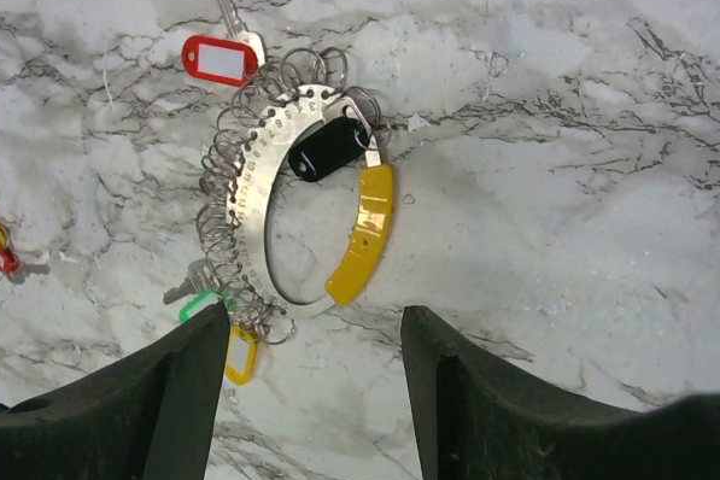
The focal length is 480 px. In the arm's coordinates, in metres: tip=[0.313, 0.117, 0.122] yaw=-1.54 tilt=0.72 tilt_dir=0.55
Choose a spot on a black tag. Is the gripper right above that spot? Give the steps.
Black tag: pixel (325, 150)
Going straight down, the gripper lands at: (402, 238)
Error right in the image: about -0.039 m
Error up in the image: about 0.044 m
Image right, in the arm's axes = (cos(yaw), sin(yaw)) = (cos(-1.54), sin(-1.54)) = (0.031, -1.000)
Image up, in the arm's axes = (-sin(yaw), cos(yaw)) = (1.000, 0.031)
Move = error right * image right + error up * image up = -0.039 * (0.031, -1.000) + 0.044 * (1.000, 0.031) = (0.043, 0.040) m
New position = tip + move = (0.313, 0.117) + (0.043, 0.040) = (0.356, 0.157) m
Length of the move = sqrt(0.043^2 + 0.040^2) = 0.059 m
Lined up (within 0.02 m)? 0.059 >= 0.02, so no
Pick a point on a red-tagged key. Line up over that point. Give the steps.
Red-tagged key: pixel (220, 59)
Going straight down, the gripper lands at: (402, 238)
Error right in the image: about -0.103 m
Error up in the image: about 0.090 m
Image right, in the arm's axes = (cos(yaw), sin(yaw)) = (cos(-1.54), sin(-1.54)) = (0.031, -1.000)
Image up, in the arm's axes = (-sin(yaw), cos(yaw)) = (1.000, 0.031)
Move = error right * image right + error up * image up = -0.103 * (0.031, -1.000) + 0.090 * (1.000, 0.031) = (0.087, 0.106) m
New position = tip + move = (0.313, 0.117) + (0.087, 0.106) = (0.400, 0.223) m
Length of the move = sqrt(0.087^2 + 0.106^2) = 0.137 m
Already lined up (within 0.02 m)? 0.137 >= 0.02, so no
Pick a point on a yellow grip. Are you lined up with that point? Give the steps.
Yellow grip: pixel (358, 234)
Going straight down, the gripper lands at: (402, 238)
Error right in the image: about -0.022 m
Error up in the image: about 0.001 m
Image right, in the arm's axes = (cos(yaw), sin(yaw)) = (cos(-1.54), sin(-1.54)) = (0.031, -1.000)
Image up, in the arm's axes = (-sin(yaw), cos(yaw)) = (1.000, 0.031)
Move = error right * image right + error up * image up = -0.022 * (0.031, -1.000) + 0.001 * (1.000, 0.031) = (0.000, 0.022) m
New position = tip + move = (0.313, 0.117) + (0.000, 0.022) = (0.313, 0.139) m
Length of the move = sqrt(0.000^2 + 0.022^2) = 0.022 m
Lined up (within 0.02 m)? 0.022 >= 0.02, so no
